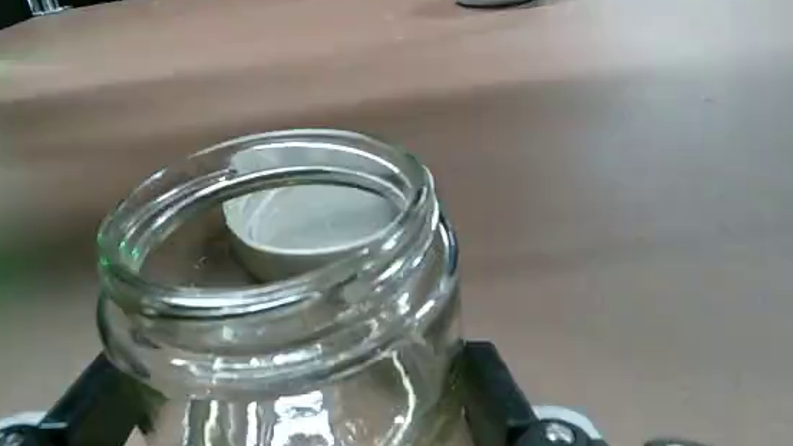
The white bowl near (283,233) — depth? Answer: Approximately 15.2 cm.
